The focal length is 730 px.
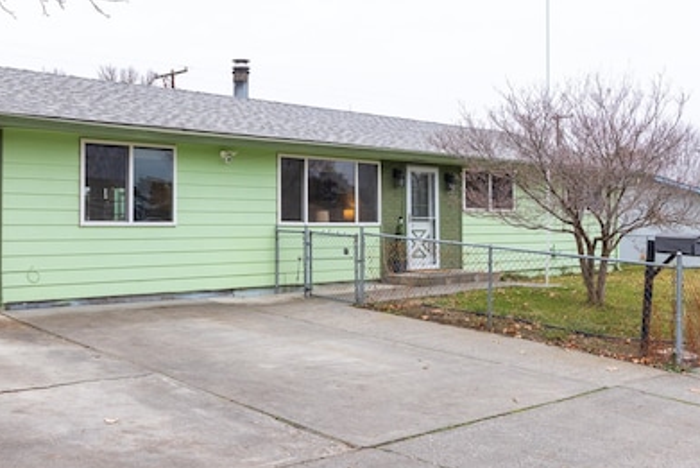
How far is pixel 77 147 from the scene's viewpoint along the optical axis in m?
10.4

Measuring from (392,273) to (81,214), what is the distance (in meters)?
6.03

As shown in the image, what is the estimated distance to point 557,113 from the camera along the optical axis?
11.2 metres

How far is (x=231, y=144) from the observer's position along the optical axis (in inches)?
456

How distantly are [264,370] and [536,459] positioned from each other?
2.94 metres

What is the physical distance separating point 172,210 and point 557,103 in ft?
20.3

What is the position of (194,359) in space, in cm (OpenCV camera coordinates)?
(-154, 123, 724)

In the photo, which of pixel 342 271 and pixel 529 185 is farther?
pixel 342 271

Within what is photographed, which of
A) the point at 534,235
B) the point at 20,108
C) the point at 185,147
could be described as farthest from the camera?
the point at 534,235

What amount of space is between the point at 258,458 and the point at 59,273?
264 inches

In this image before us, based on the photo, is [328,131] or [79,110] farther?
[328,131]

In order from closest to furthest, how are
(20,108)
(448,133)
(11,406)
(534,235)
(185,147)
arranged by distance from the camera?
(11,406), (20,108), (185,147), (448,133), (534,235)

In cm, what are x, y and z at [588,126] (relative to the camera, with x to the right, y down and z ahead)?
(345, -156, 1066)

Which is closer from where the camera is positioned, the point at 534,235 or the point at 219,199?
the point at 219,199

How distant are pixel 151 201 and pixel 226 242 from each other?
1.52 metres

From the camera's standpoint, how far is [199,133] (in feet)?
35.8

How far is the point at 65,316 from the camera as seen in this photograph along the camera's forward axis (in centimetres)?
945

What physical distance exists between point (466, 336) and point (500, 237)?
306 inches

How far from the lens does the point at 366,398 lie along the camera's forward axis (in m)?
6.14

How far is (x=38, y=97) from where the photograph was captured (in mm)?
10633

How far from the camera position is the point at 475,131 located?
12.1m

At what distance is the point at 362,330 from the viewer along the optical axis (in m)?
9.29

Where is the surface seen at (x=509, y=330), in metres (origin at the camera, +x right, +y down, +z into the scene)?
(2.03, 1.23, 9.45)
